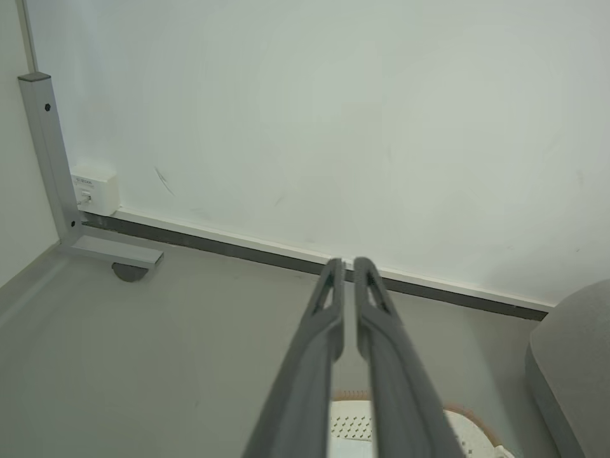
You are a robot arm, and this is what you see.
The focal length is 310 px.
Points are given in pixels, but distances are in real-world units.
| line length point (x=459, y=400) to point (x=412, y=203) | 0.437 m |
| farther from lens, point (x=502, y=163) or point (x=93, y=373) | Point (x=502, y=163) |
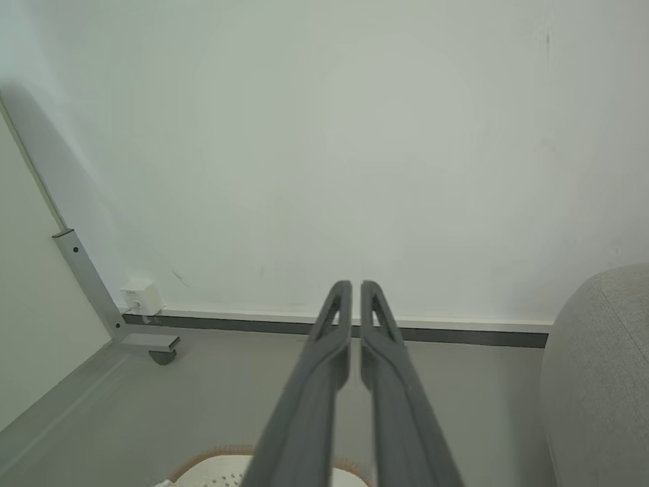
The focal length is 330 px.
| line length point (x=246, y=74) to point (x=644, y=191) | 0.731 m |
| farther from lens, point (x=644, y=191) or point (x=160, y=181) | Point (x=160, y=181) |
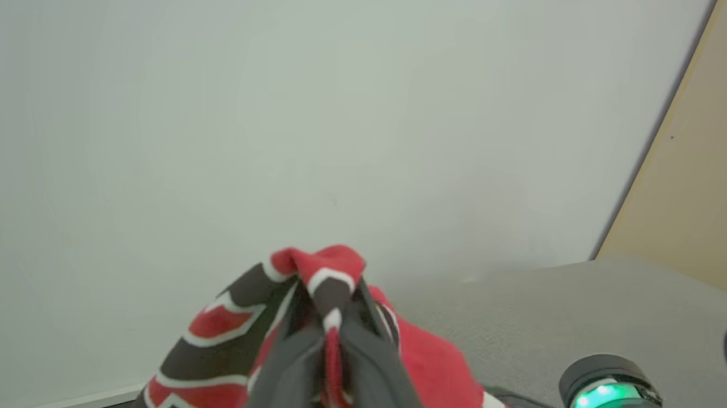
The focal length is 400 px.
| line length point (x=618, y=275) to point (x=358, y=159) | 0.687 m |
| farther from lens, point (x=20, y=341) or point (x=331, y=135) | Point (x=331, y=135) |
